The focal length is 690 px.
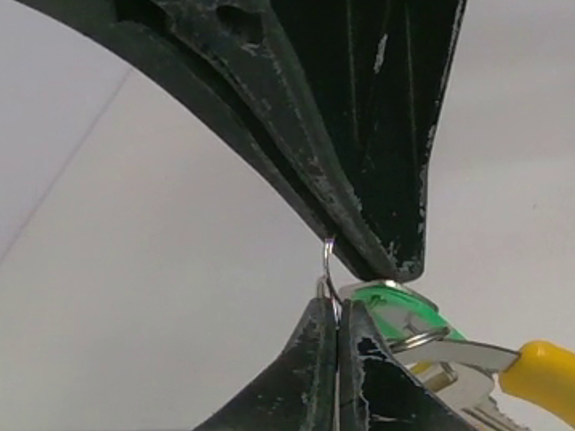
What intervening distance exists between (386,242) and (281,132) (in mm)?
38

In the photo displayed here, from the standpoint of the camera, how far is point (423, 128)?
161 millimetres

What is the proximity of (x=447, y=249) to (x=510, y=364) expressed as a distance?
0.264 metres

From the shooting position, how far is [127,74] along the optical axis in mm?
904

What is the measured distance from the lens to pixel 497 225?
0.418 meters

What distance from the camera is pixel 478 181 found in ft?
1.481

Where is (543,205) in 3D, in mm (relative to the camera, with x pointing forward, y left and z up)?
(408, -156, 6)

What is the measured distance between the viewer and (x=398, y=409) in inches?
3.38

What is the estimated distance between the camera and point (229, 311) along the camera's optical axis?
0.499m

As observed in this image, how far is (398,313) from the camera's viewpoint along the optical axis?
162 millimetres

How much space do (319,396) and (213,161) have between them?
56.9cm

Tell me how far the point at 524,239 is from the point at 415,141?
0.867ft

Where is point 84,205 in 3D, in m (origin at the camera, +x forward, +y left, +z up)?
(0.726, 0.205, 0.009)

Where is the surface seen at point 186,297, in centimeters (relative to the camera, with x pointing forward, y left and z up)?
(53.5, 7.5, -6.3)

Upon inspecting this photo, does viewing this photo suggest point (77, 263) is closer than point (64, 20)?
No

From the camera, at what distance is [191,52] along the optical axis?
133mm

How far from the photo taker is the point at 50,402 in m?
0.538

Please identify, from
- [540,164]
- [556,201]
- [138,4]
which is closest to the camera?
[138,4]

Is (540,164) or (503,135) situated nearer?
(540,164)

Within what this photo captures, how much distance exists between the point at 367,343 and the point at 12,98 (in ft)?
2.421

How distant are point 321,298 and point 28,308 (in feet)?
1.850

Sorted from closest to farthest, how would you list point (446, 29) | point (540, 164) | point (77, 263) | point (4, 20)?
point (446, 29) → point (540, 164) → point (77, 263) → point (4, 20)

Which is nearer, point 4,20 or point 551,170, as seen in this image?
point 551,170
